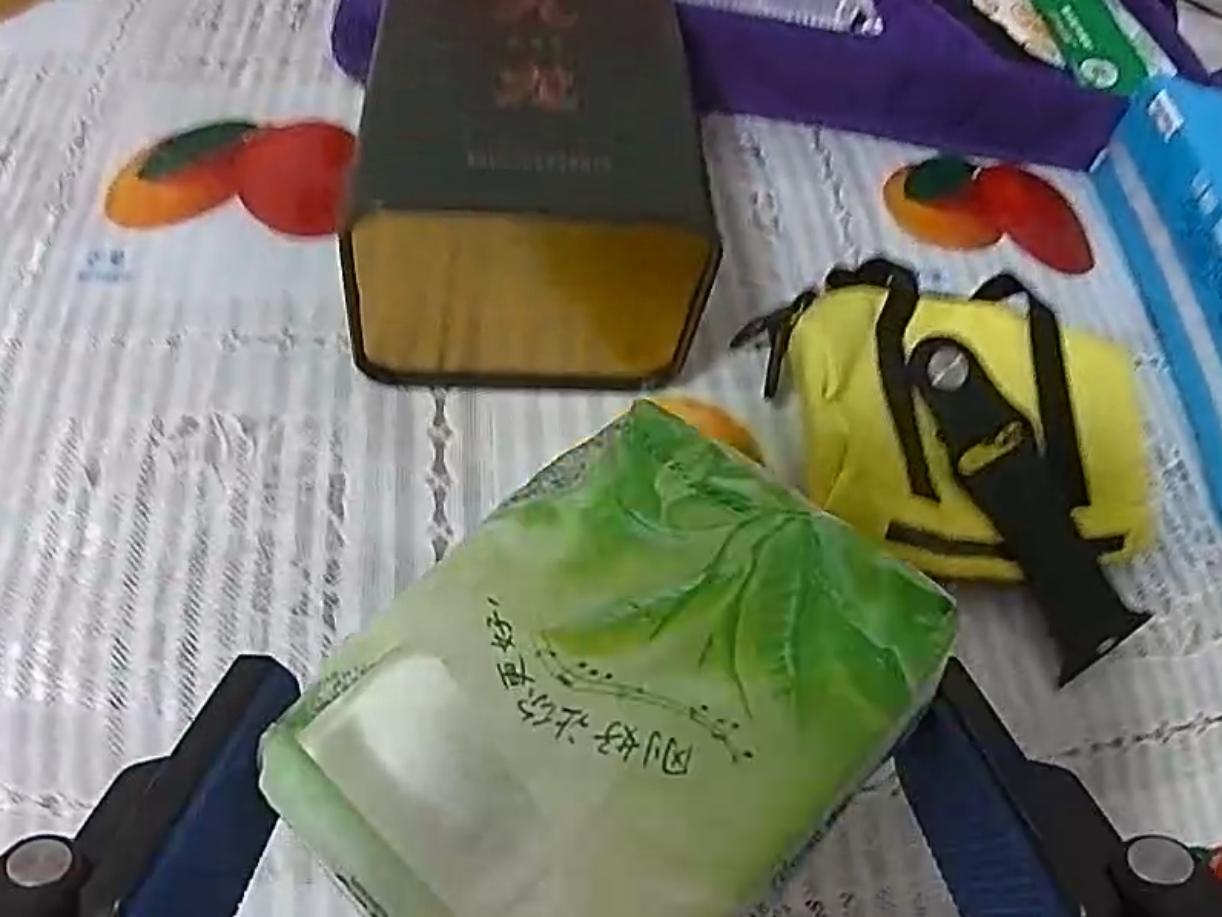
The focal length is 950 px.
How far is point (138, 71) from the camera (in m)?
0.285
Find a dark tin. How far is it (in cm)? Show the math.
Location: (530, 171)
Edge pixels: (353, 153), (703, 160)
Apparent size = sqrt((703 - 353)^2 + (160 - 153)^2) = 350 px
Actual size ≈ 7.5 cm
Depth = focal length * actual size / apparent size = 950 * 7.5 / 350 = 20.4 cm
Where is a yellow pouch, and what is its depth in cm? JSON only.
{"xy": [862, 410], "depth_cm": 21.8}
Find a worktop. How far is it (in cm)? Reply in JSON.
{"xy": [0, 585], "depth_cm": 18.6}
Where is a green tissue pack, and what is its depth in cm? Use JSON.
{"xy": [614, 739], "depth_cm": 9.2}
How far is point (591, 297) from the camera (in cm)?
20.7
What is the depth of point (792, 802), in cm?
8.9
